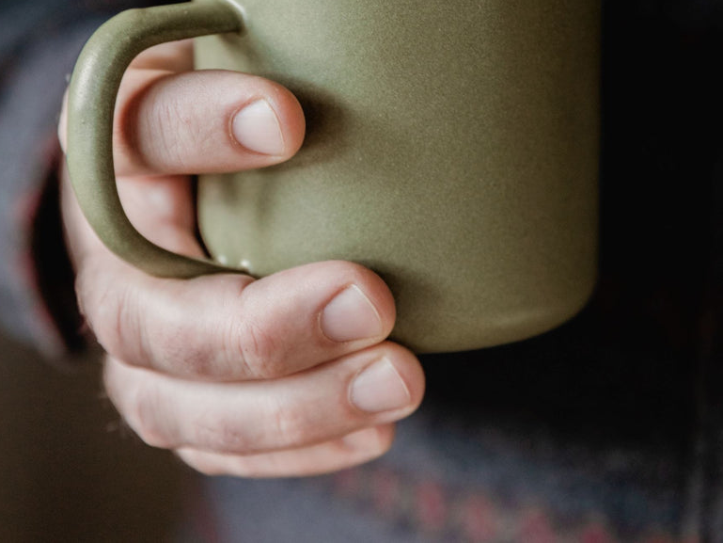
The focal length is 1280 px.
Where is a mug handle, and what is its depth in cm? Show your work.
Location: (100, 122)
Opposite edges: (111, 249), (145, 9)
Apparent size = sqrt((145 - 111)^2 + (249 - 9)^2) = 242 px
Physical size ≈ 4.8 cm
Depth = focal length * physical size / apparent size = 1280 * 4.8 / 242 = 25.4 cm
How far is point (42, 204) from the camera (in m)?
0.340
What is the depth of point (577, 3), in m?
0.266
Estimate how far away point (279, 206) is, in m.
0.265
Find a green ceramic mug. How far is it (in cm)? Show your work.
Location: (391, 94)
Opposite edges: (113, 19), (594, 154)
Apparent size = sqrt((594 - 113)^2 + (154 - 19)^2) = 500 px
Physical size ≈ 10.1 cm
Depth = focal length * physical size / apparent size = 1280 * 10.1 / 500 = 25.9 cm
